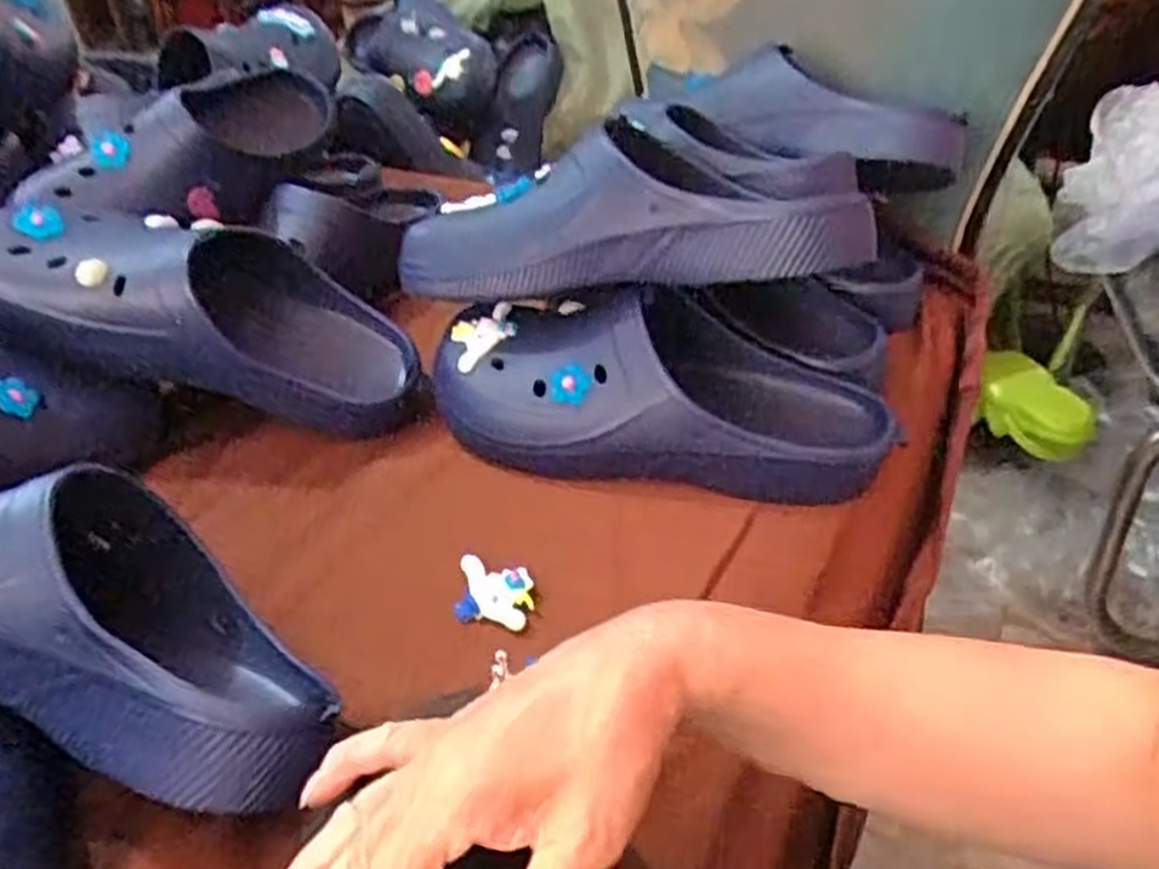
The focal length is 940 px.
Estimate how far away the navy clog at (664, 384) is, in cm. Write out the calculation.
Endpoints: (433, 363), (894, 416)
Actual size ≈ 28.6 cm
Size in the image = √((894 - 433)² + (416 - 363)²) = 464 px
Depth = focal length × actual size / size in the image = 940 × 28.6 / 464 = 57.9 cm
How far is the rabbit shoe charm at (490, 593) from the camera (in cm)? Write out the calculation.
Endpoints: (462, 596), (535, 610)
Actual size ≈ 4.0 cm
Size in the image = √((535 - 462)² + (610 - 596)²) = 74 px
Depth = focal length × actual size / size in the image = 940 × 4.0 / 74 = 50.8 cm
